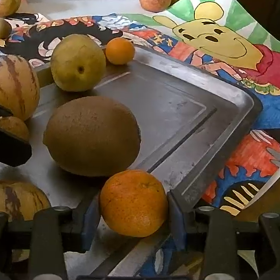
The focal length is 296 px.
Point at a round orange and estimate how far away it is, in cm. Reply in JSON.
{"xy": [133, 202], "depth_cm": 12.9}
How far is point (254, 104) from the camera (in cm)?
28.2
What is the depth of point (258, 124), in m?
0.278
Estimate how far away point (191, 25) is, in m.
0.528
